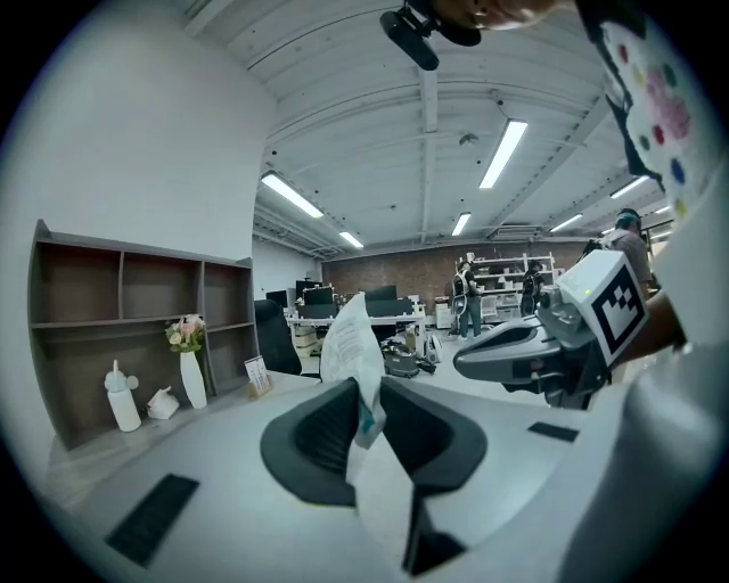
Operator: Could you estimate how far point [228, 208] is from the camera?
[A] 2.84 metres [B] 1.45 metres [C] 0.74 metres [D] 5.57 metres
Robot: C
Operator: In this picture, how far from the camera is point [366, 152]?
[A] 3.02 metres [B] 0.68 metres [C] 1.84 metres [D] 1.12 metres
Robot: C
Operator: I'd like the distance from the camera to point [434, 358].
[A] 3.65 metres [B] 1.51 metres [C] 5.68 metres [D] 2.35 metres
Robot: D
